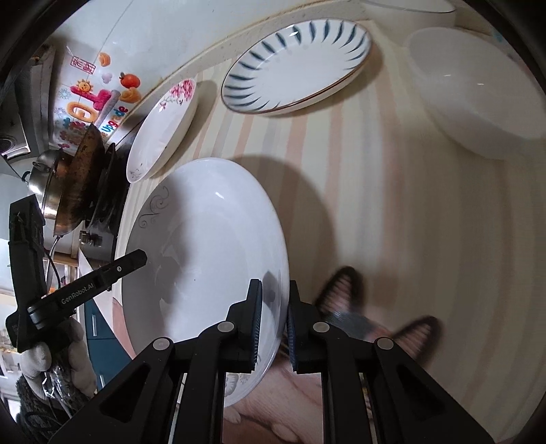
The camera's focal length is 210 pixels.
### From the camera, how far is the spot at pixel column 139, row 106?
approximately 396 mm

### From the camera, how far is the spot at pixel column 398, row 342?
approximately 107 mm

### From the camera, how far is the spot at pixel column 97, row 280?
approximately 133 mm

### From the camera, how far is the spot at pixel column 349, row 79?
approximately 131 mm

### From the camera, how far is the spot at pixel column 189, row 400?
approximately 39 mm

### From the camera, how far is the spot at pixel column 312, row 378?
approximately 129 mm

